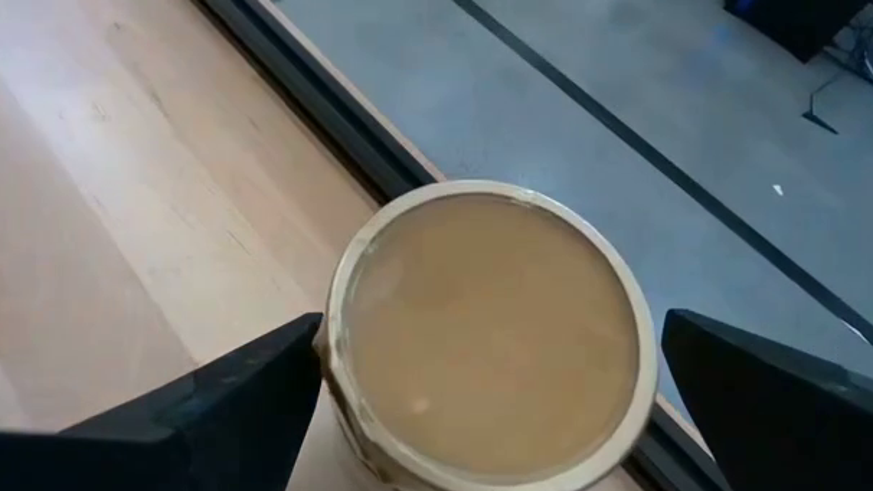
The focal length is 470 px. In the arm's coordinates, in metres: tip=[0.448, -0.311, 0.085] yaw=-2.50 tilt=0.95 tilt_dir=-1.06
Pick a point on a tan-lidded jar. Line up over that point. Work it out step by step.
Tan-lidded jar: pixel (486, 337)
Going straight down, the gripper lands at: (489, 337)
Gap right in the picture ≈ -0.006 m
Gap up in the picture ≈ -0.010 m
Picture right, in the arm's axes = (cos(yaw), sin(yaw)) = (cos(-2.50), sin(-2.50)) = (-0.801, -0.598)
Picture up, in the arm's axes = (-sin(yaw), cos(yaw)) = (0.598, -0.801)
Move = gap right × picture right + gap up × picture up = -0.006 × (-0.801, -0.598) + (-0.010) × (0.598, -0.801) = (-0.001, 0.012) m
Target = tip + move = (0.448, -0.311) + (-0.001, 0.012) = (0.447, -0.299) m
Length of the move = √((-0.001)² + 0.012²) = 0.012 m
Lined up to begin with (within 0.02 m)? 0.012 < 0.02, so yes
